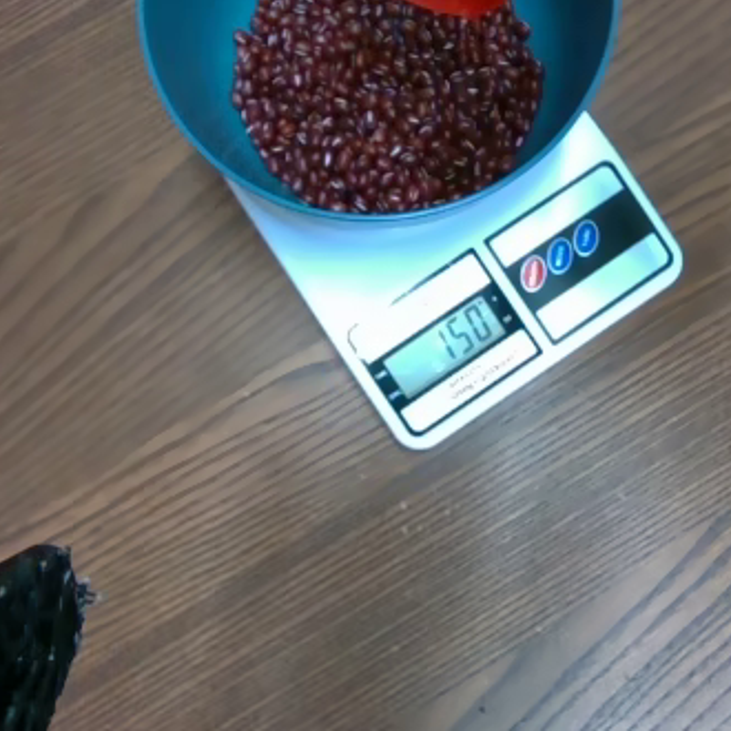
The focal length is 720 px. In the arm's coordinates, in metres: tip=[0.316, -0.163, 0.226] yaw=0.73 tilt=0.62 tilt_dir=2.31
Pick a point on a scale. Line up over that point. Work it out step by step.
Scale: pixel (340, 266)
Going straight down, the gripper lands at: (432, 495)
Offset right in the image ~ -0.041 m
Offset up in the image ~ 0.097 m
Image right, in the arm's axes = (cos(yaw), sin(yaw)) = (cos(0.73), sin(0.73)) = (0.745, 0.667)
Image up, in the arm's axes = (-sin(yaw), cos(yaw)) = (-0.667, 0.745)
Move = offset right * image right + offset up * image up = -0.041 * (0.745, 0.667) + 0.097 * (-0.667, 0.745) = (-0.095, 0.045) m
Goal = tip + move = (0.316, -0.163) + (-0.095, 0.045) = (0.221, -0.118) m
Length of the move = sqrt((-0.095)**2 + 0.045**2) = 0.105 m
Lined up to begin with (within 0.02 m)? 0.105 >= 0.02, so no
